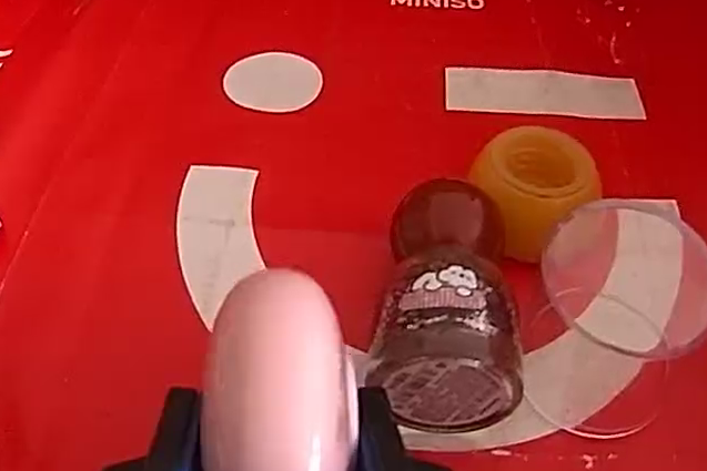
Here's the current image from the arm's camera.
the brown bottle how wide
25 mm.
Need depth of the brown bottle from the camera.
117 mm.
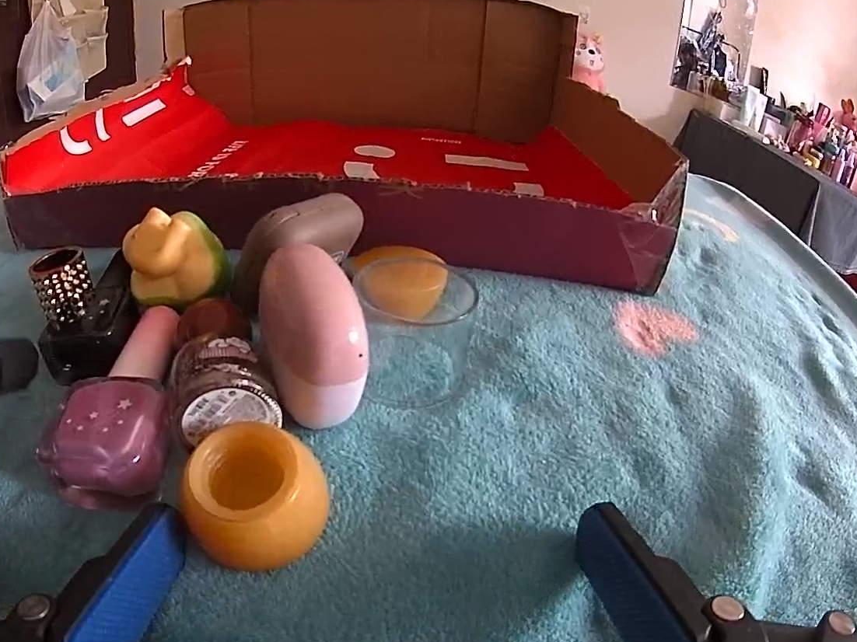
the pink egg-shaped case at 312,324 how wide
28 mm.
Need depth of the pink egg-shaped case at 312,324 from the camera.
120 mm.
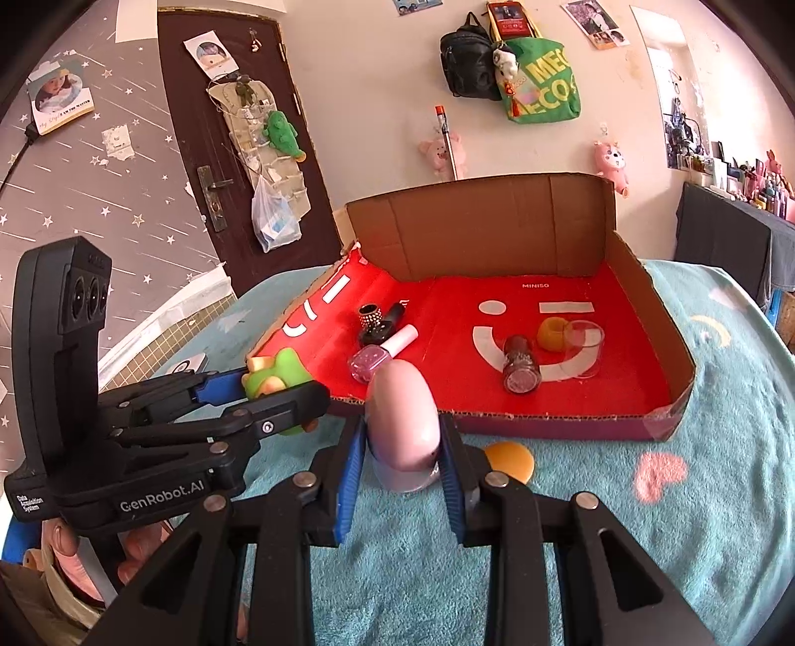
the smooth pale pink egg-shaped case how wide
26 mm.
Need depth of the teal fluffy cloth from the camera.
139 mm.
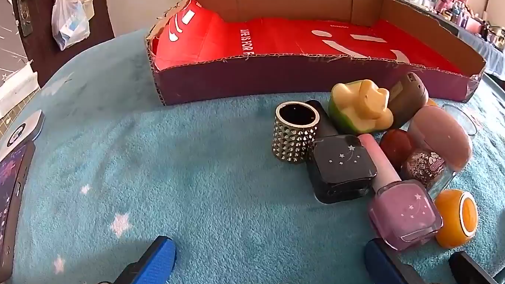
the studded silver cylinder how wide
24 mm.
Need depth of the box from the camera.
321 mm.
